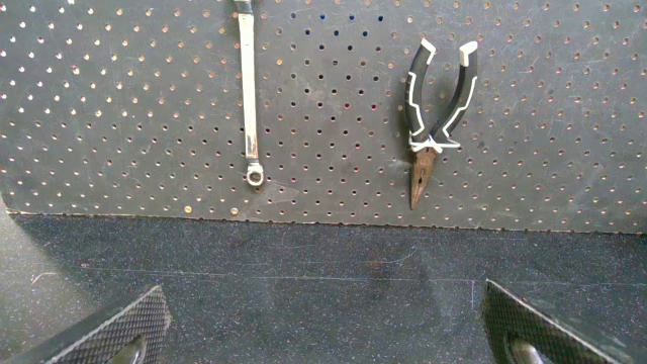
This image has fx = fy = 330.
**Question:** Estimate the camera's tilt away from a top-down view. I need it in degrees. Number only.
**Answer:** 59

